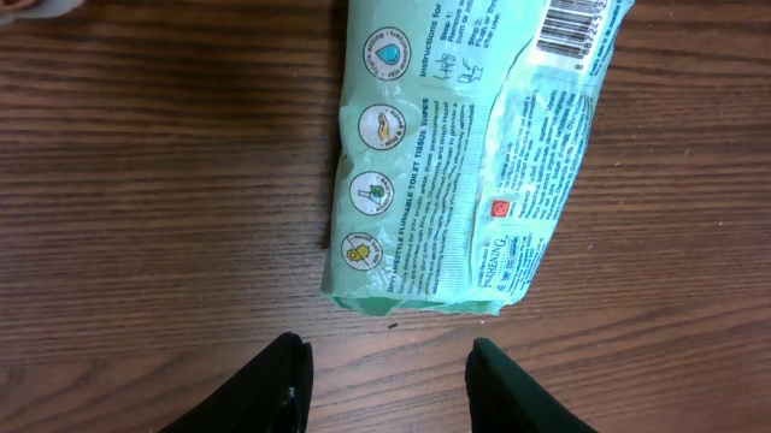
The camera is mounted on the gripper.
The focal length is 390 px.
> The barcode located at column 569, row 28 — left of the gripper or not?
no
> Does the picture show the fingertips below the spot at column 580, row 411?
no
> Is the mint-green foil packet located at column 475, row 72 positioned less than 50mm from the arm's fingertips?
no
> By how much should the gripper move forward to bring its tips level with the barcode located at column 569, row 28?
0.043m
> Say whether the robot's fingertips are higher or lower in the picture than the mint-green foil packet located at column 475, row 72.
lower
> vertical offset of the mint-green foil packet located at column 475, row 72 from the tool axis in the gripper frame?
up: 0.061m
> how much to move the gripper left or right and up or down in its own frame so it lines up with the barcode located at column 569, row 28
right: 0.049m, up: 0.072m
